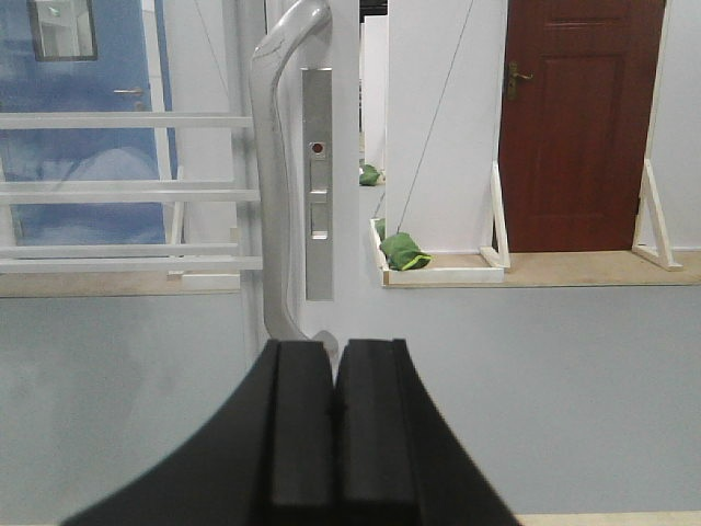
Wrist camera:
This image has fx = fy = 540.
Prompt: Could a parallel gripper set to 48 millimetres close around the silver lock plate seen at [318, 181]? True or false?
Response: true

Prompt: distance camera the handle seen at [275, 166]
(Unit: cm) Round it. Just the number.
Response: 46

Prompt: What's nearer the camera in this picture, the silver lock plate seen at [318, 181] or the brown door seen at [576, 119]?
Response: silver lock plate

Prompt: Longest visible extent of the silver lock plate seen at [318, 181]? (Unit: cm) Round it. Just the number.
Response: 21

